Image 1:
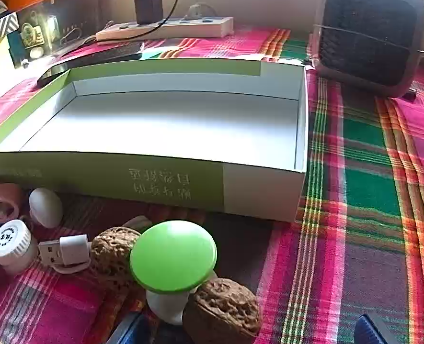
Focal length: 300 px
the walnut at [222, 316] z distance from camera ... 92 millimetres.
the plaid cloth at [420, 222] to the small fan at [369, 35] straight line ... 202 millimetres.
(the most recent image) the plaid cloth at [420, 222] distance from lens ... 147 millimetres.
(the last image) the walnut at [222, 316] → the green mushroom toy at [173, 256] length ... 29 millimetres.
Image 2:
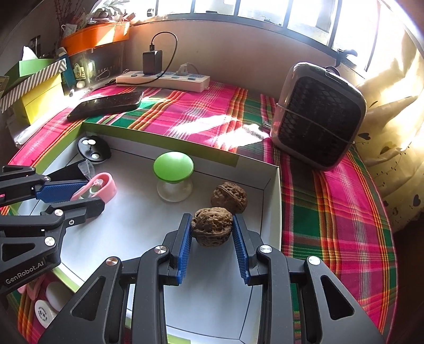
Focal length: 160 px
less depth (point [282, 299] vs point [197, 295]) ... Point [282, 299].
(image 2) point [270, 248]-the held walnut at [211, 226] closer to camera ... Point [270, 248].
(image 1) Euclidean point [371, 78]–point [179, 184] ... 242 millimetres.
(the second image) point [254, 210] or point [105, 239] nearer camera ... Point [105, 239].
